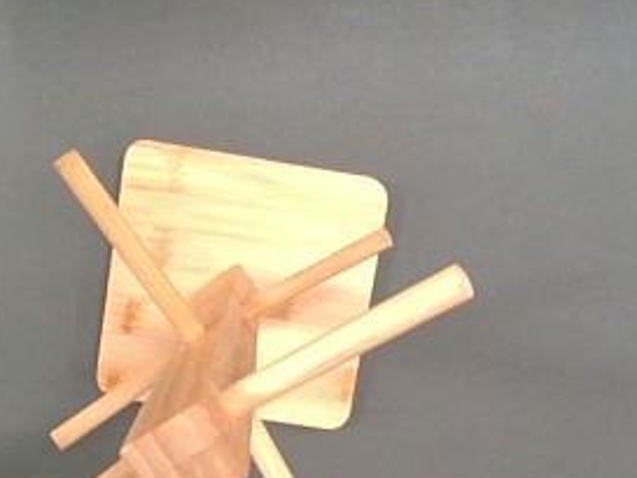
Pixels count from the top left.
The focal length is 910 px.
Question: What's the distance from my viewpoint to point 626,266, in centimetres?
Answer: Around 59.3 cm.

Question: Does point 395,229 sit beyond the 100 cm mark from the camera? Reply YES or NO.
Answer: NO

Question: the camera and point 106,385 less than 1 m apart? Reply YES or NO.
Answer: YES

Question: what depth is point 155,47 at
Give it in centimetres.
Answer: Close to 56.5 cm.

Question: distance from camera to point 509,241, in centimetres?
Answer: Approximately 58.7 cm.

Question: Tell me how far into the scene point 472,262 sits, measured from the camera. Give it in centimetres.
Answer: Around 58.6 cm.

